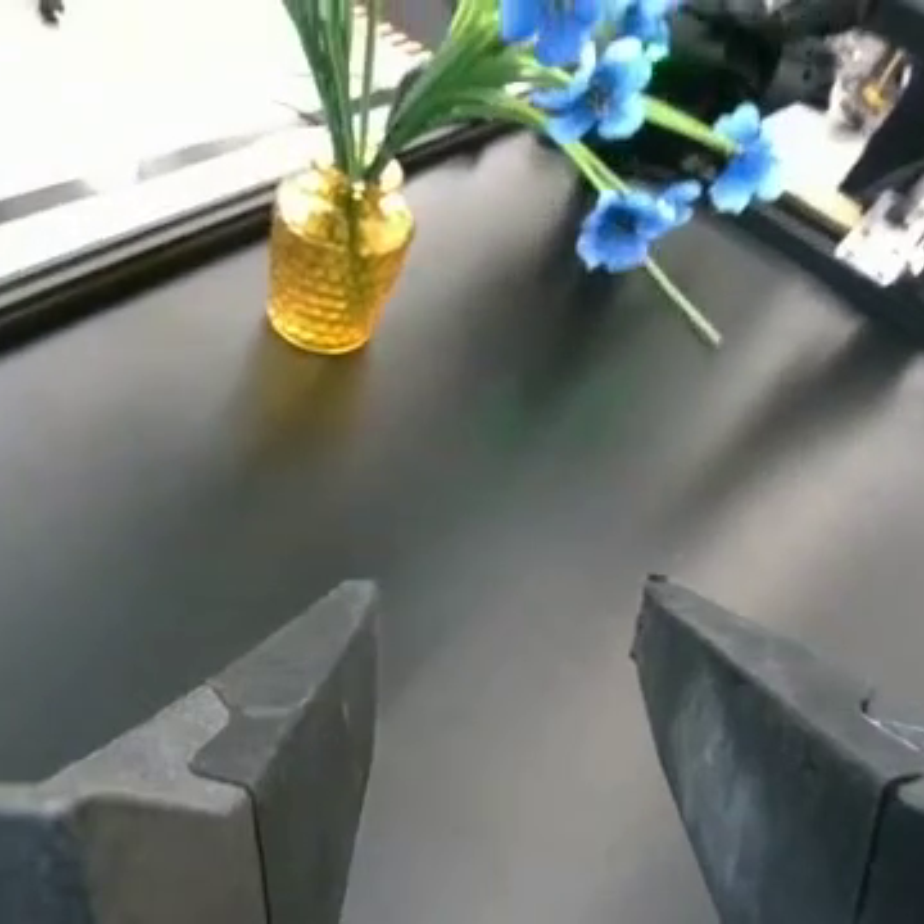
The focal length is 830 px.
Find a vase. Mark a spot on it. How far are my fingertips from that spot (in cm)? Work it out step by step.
Where the fingertips would meet: pixel (515, 614), depth ~ 11.0 cm
Vase: pixel (342, 222), depth ~ 41.0 cm
Forward = object depth - fingertip depth = 41.0 - 11.0 = 30.0 cm
Right of the fingertips ~ -5.7 cm
Down from the fingertips ~ -14.1 cm
Total distance = sqrt(forward**2 + right**2 + down**2) = sqrt(30.0**2 + (-5.7)**2 + (-14.1)**2) = 33.6 cm
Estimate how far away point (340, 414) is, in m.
0.441
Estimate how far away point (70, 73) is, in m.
2.149
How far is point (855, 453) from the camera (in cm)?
55.0
